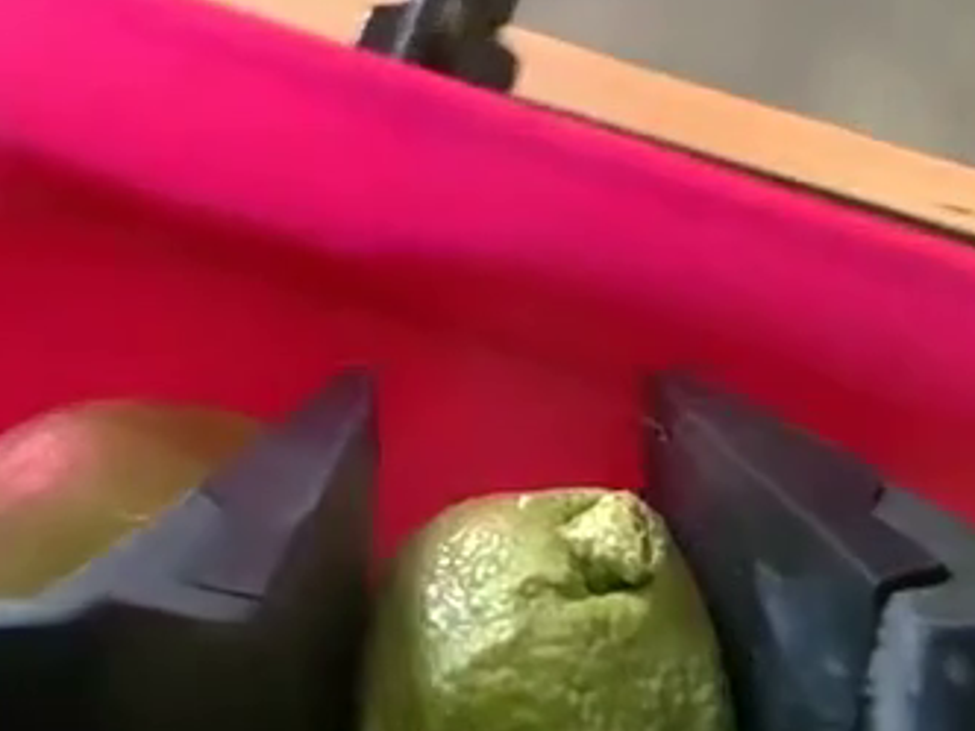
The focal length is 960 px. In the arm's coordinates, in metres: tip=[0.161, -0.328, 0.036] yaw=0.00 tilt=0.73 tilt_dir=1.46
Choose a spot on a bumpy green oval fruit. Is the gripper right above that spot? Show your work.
Bumpy green oval fruit: at (544, 629)
Going straight down, the gripper lands at: (484, 452)
Offset right in the picture: about -0.005 m (measured parallel to the ground, though from here the point appears right of the landing spot)
Offset up in the picture: about -0.024 m
Picture right, in the arm's axes = (cos(yaw), sin(yaw)) = (cos(0.00), sin(0.00)) = (1.000, 0.000)
Picture up, in the arm's axes = (-sin(yaw), cos(yaw)) = (0.000, 1.000)
Move = offset right * picture right + offset up * picture up = -0.005 * (1.000, 0.000) + (-0.024) * (0.000, 1.000) = (-0.005, -0.024) m
New position = tip + move = (0.161, -0.328) + (-0.005, -0.024) = (0.156, -0.352) m
Length of the move = sqrt((-0.005)^2 + (-0.024)^2) = 0.025 m
Lined up (within 0.02 m)? 0.025 >= 0.02, so no
